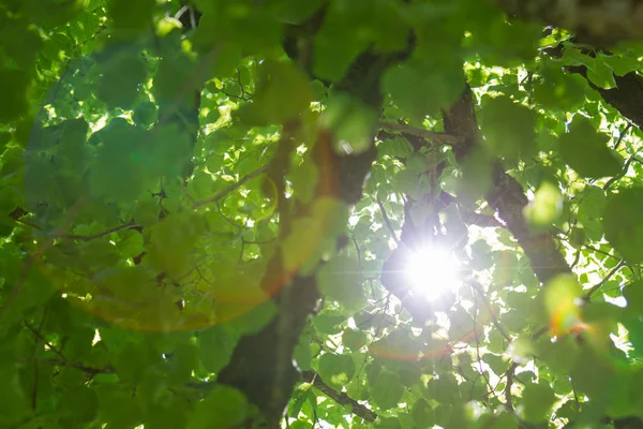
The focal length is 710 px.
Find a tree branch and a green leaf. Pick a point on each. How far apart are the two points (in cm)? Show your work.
Tree branch: at (339, 397), depth ~ 194.9 cm
Green leaf: at (119, 163), depth ~ 82.6 cm
Gap across the image ~ 62.9 cm
Depth gap = 194.9 - 82.6 = 112.3 cm
Total distance = sqrt(gap across the image**2 + depth gap**2) = sqrt(62.9**2 + 112.3**2) = 128.7 cm
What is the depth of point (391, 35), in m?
0.78
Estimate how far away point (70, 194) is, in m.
1.06
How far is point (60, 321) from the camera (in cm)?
104.0
